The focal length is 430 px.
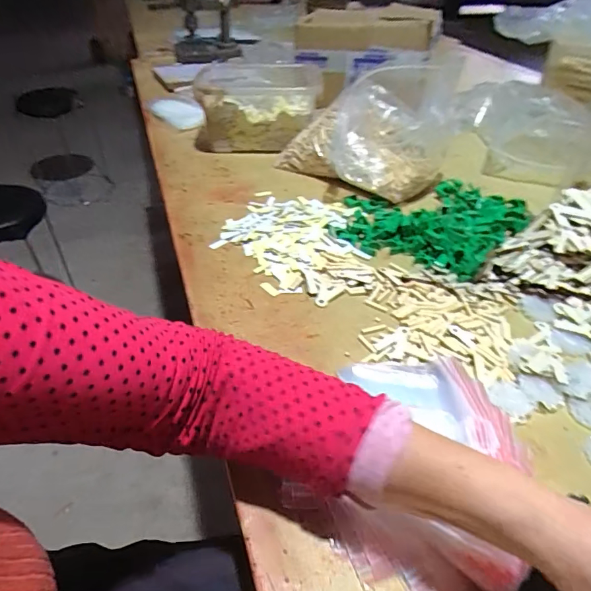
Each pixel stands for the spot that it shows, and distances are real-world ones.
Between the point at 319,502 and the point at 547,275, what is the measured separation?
395 mm

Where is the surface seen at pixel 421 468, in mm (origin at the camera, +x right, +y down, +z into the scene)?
(74, 102, 251)

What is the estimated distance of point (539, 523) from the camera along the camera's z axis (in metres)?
0.225

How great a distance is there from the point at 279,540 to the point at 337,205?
0.517m

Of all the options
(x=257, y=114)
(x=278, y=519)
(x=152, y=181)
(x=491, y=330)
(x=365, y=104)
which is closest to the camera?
(x=278, y=519)

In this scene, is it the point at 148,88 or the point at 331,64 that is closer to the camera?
the point at 331,64

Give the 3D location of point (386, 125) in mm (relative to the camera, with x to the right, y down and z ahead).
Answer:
(156, -293, 770)

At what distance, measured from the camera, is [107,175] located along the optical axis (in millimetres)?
2085

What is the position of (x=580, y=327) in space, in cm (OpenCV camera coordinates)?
(31.3, 3.7, 48.9)

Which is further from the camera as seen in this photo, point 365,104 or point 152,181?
point 152,181

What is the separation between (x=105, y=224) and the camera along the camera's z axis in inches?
78.56

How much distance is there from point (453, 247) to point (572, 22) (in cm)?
67.2

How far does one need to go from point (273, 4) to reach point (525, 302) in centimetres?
209.1

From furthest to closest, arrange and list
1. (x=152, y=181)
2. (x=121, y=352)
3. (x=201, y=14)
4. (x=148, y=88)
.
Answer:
1. (x=152, y=181)
2. (x=201, y=14)
3. (x=148, y=88)
4. (x=121, y=352)

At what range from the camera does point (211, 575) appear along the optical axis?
365 millimetres

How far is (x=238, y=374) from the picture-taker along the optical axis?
0.953ft

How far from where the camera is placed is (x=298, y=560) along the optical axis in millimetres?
301

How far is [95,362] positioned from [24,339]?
0.038 m

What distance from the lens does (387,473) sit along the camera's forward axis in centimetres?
25.6

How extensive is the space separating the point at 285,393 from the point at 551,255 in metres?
0.436

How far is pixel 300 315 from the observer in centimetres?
50.2

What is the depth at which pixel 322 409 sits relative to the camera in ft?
0.910

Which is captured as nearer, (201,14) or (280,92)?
(280,92)
